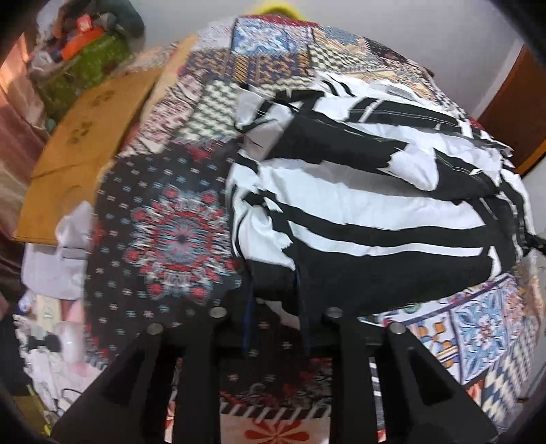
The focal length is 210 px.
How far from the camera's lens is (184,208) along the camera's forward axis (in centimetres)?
17.8

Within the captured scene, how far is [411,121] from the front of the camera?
0.189 m

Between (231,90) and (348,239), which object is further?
(231,90)

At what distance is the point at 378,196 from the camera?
0.493ft

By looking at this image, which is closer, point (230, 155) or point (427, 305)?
point (427, 305)

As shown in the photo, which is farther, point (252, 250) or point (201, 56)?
point (201, 56)

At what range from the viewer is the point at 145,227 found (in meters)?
0.161

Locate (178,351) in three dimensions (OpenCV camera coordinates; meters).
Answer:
(-0.035, 0.049, 0.061)

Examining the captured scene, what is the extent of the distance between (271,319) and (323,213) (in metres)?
0.085

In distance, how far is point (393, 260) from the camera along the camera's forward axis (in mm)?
123

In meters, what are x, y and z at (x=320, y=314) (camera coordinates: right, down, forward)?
(0.019, 0.038, 0.078)

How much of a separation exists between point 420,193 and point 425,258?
0.061m

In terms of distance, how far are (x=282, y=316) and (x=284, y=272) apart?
0.156 ft

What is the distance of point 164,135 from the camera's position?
0.230 m

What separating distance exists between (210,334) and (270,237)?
0.072 meters

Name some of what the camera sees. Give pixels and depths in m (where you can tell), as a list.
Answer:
- cardboard sheet (85, 137)
- brown wooden door (512, 113)
- black-and-white striped garment (375, 212): 0.146 m
- patchwork bedspread (177, 239): 0.165 m

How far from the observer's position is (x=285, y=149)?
0.149 meters

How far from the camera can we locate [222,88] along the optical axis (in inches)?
12.67
